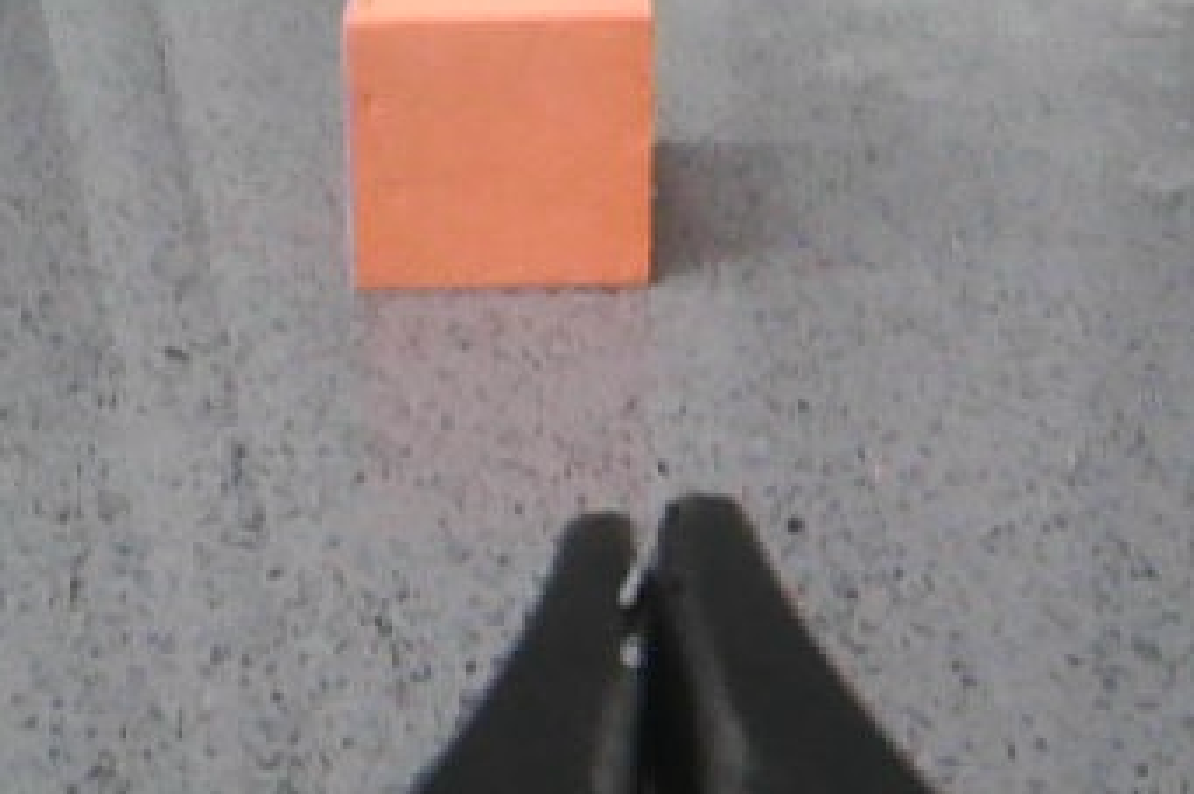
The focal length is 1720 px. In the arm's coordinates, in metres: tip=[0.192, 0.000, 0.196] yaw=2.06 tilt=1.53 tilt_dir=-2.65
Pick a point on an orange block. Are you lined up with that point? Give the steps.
Orange block: pixel (491, 47)
Going straight down, the gripper lands: below the image
Gap right in the image ~ -0.037 m
Gap up in the image ~ 0.222 m
Image right, in the arm's axes = (cos(yaw), sin(yaw)) = (cos(2.06), sin(2.06)) = (-0.470, 0.883)
Image up, in the arm's axes = (-sin(yaw), cos(yaw)) = (-0.883, -0.470)
Move = gap right * image right + gap up * image up = -0.037 * (-0.470, 0.883) + 0.222 * (-0.883, -0.470) = (-0.179, -0.137) m
New position = tip + move = (0.192, 0.000) + (-0.179, -0.137) = (0.013, -0.137) m
Distance to move = sqrt((-0.179)**2 + (-0.137)**2) = 0.225 m
Lined up (within 0.02 m)? 0.225 >= 0.02, so no
